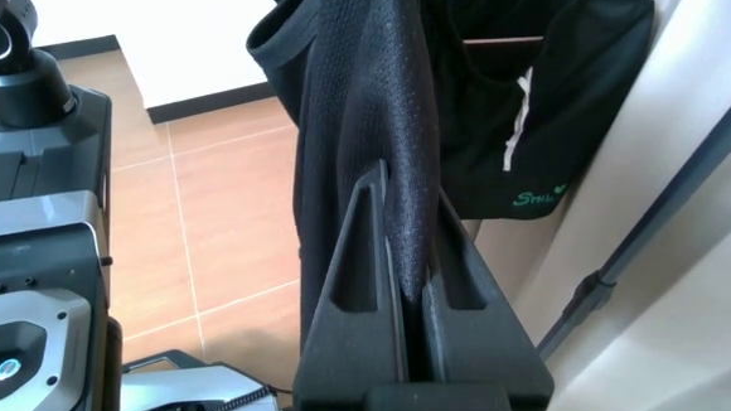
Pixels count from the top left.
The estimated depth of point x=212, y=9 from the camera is 171.6 centimeters.
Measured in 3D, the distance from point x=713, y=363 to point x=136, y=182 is 179.7 centimeters.
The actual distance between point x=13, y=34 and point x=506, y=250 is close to 93.8 centimeters.
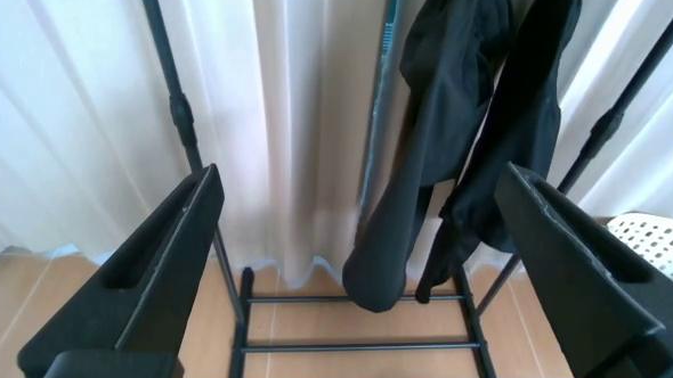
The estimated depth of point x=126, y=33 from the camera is 67.7 centimeters.
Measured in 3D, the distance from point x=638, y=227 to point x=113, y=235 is 170.2 centimeters.
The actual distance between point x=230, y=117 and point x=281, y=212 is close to 33.8 centimeters.
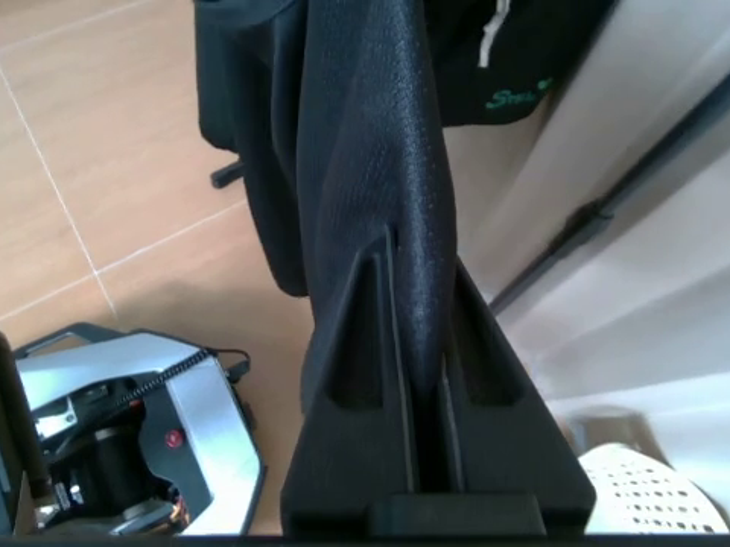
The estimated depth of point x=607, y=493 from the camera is 105.1 centimeters.
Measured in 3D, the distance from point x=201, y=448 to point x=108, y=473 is 17.2 centimeters.
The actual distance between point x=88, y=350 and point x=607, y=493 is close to 110.6 centimeters.
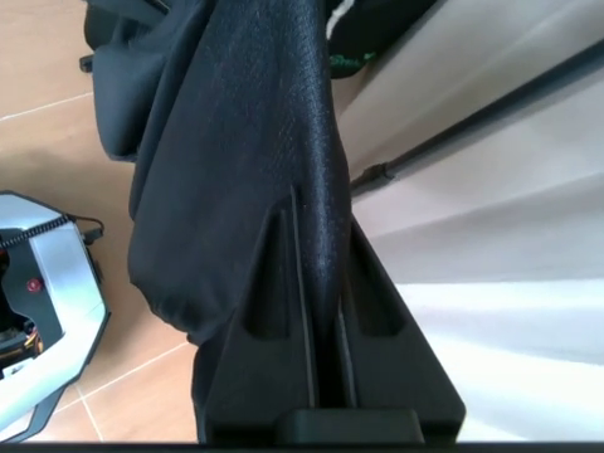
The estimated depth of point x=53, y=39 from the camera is 115.5 centimeters.
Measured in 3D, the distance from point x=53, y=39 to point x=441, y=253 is 124.5 centimeters.
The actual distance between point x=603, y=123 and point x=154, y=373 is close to 115.2 centimeters.
